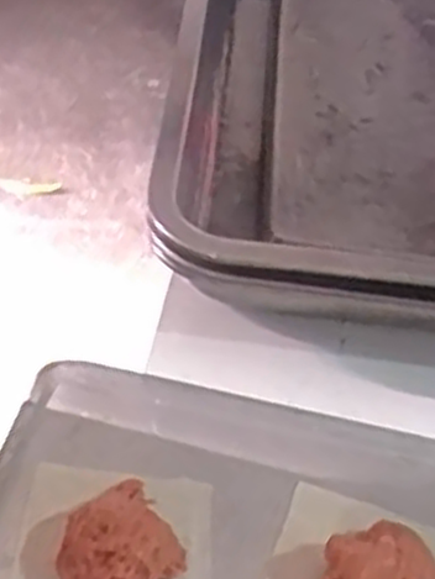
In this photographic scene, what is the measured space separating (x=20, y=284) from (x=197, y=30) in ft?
3.631

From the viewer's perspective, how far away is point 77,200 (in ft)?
5.217

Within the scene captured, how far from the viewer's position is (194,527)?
0.384 m

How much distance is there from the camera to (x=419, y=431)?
435 millimetres

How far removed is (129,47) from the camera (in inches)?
73.85

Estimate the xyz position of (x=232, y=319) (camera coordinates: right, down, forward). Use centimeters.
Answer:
(0.8, 1.5, 47.0)

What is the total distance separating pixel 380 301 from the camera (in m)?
0.425

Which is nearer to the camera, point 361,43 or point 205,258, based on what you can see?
point 205,258

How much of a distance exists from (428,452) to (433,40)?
13.30 inches

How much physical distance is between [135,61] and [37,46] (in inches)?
8.60

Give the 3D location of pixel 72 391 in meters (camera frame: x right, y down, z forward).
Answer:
(-0.066, 0.047, 0.423)

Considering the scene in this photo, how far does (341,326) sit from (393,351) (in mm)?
28

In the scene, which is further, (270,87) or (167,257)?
(270,87)

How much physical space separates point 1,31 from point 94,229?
0.646 metres

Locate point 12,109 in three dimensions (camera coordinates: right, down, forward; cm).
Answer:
(-38.2, -33.6, 174.1)

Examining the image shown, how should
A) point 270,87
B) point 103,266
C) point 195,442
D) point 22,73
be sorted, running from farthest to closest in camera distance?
point 22,73 > point 103,266 > point 270,87 > point 195,442

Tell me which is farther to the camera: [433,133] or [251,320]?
[433,133]

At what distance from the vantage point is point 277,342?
1.530ft

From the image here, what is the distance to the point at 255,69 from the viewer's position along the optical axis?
1.913 ft

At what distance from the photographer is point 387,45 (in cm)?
64.3

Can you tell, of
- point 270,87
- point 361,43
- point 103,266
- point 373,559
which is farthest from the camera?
point 103,266

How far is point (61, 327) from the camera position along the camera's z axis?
5.182 ft

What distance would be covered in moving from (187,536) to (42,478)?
0.065 meters
